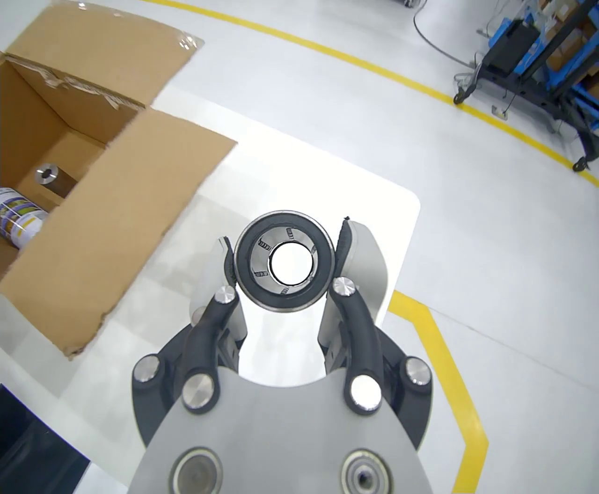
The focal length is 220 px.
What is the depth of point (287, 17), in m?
1.715
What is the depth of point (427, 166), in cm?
124.5
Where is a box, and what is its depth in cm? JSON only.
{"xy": [77, 88], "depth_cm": 25.9}
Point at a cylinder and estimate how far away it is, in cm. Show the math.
Location: (54, 179)
Edges: (48, 189), (61, 169)
Apparent size = √((61 - 48)² + (189 - 169)²) = 24 px
True size ≈ 3.7 cm
Distance = focal length · true size / apparent size = 220 · 3.7 / 24 = 33.9 cm
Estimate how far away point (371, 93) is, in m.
1.438
